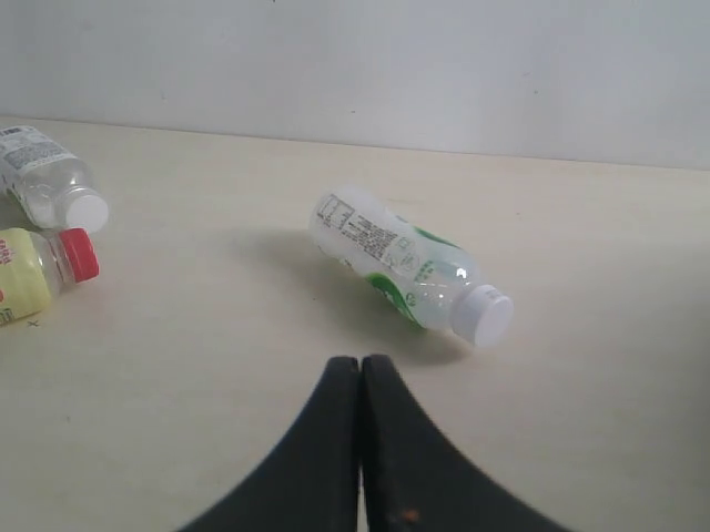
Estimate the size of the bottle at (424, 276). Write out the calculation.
Actual span: about 16.9 cm
Edge pixels: (313, 210), (506, 326)
Span in the image = sqrt((506 - 313)^2 + (326 - 210)^2) = 225 px
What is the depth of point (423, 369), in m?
0.381
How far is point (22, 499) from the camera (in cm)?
29.6
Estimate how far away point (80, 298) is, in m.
0.434
